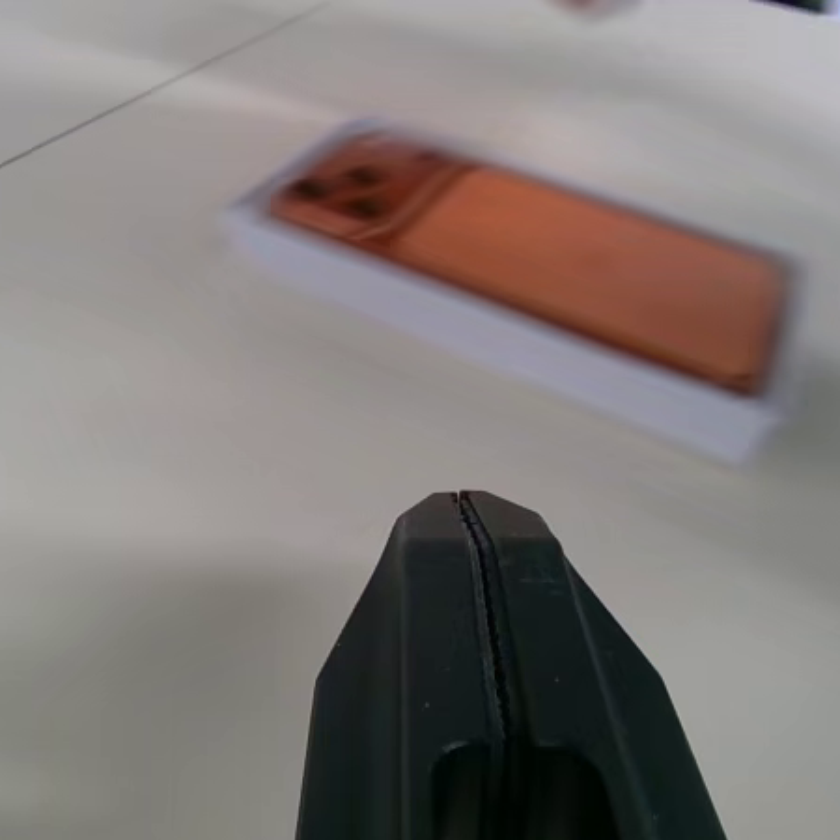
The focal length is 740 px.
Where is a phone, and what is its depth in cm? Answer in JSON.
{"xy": [404, 206], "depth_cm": 25.4}
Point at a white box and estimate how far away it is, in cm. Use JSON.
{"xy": [516, 353], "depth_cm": 22.4}
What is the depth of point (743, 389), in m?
0.208
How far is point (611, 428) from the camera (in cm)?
21.6
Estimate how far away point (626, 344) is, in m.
0.217
